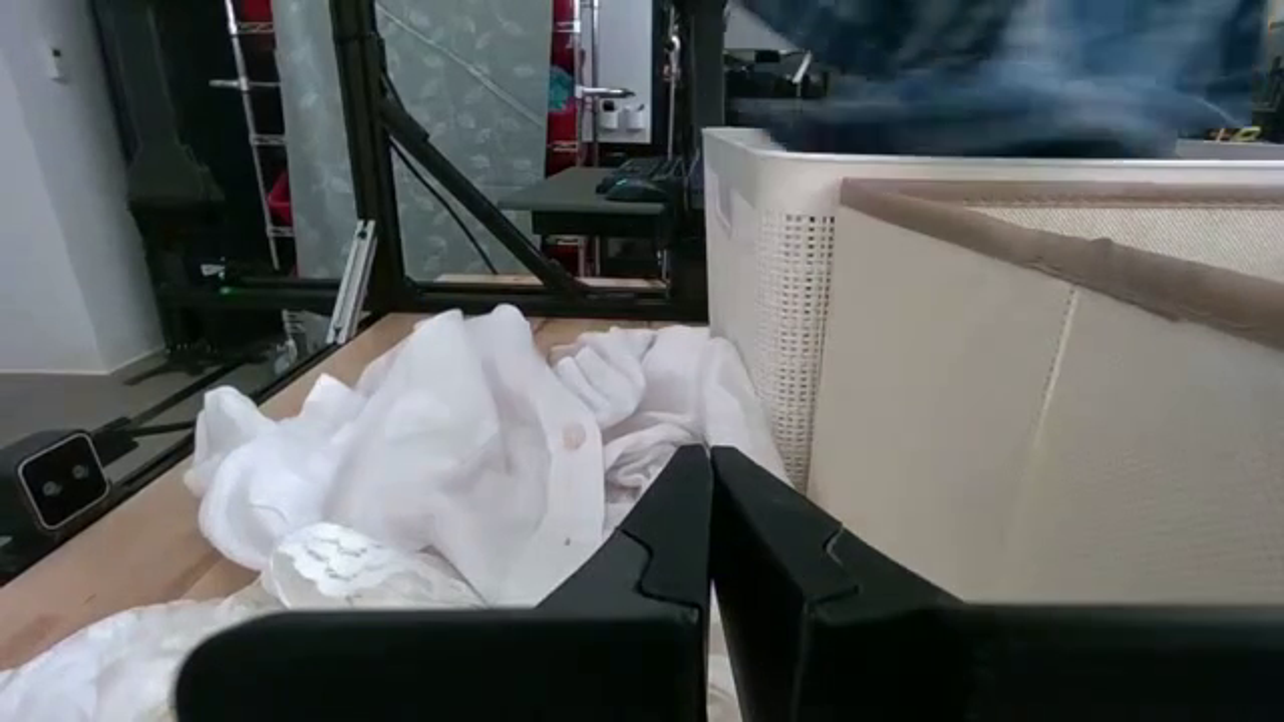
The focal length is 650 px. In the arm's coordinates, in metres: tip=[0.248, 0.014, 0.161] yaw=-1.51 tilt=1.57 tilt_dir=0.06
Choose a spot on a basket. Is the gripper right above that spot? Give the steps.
Basket: pixel (769, 183)
Where the gripper would land: below the image
Offset right in the image ≈ 0.040 m
Offset up in the image ≈ 0.186 m
Image right, in the arm's axes = (cos(yaw), sin(yaw)) = (cos(-1.51), sin(-1.51)) = (0.061, -0.998)
Image up, in the arm's axes = (-sin(yaw), cos(yaw)) = (0.998, 0.061)
Move = offset right × image right + offset up × image up = 0.040 × (0.061, -0.998) + 0.186 × (0.998, 0.061) = (0.188, -0.029) m
Goal = tip + move = (0.248, 0.014) + (0.188, -0.029) = (0.436, -0.015) m
Distance to move = √(0.188² + (-0.029)²) = 0.190 m
Lined up (within 0.02 m)? 0.190 ≥ 0.02, so no
